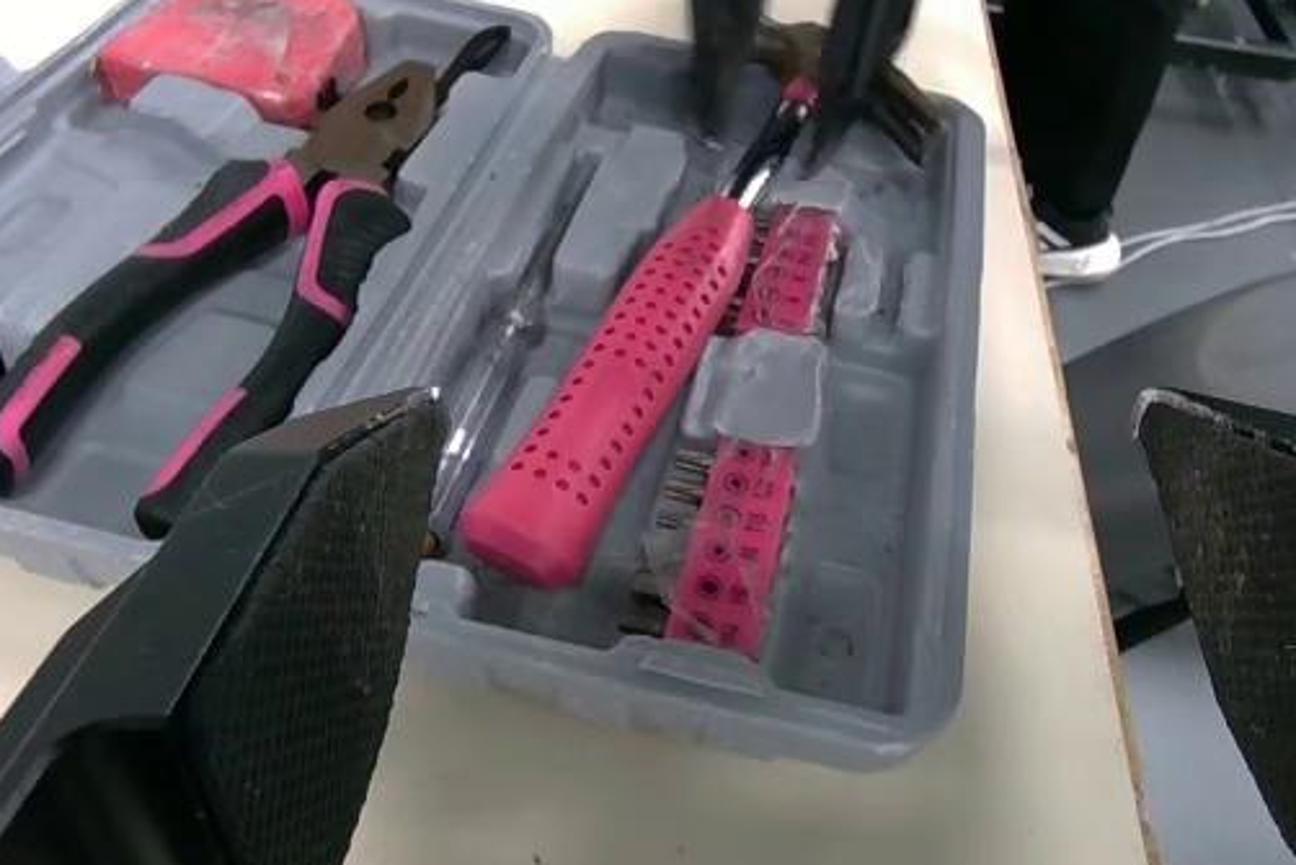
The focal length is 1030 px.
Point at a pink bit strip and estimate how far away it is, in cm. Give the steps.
Pixel: (16, 411)
Opposite edges: (6, 457), (57, 338)
Size in pixels = √((57 - 6)² + (457 - 338)²) = 129 px
Real size ≈ 2.6 cm
Distance from the camera = focal length × real size / size in pixels = 1030 × 2.6 / 129 = 20.8 cm
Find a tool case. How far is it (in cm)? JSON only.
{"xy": [21, 197], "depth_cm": 24.6}
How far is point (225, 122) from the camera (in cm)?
26.5
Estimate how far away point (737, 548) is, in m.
0.190
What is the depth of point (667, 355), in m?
0.217
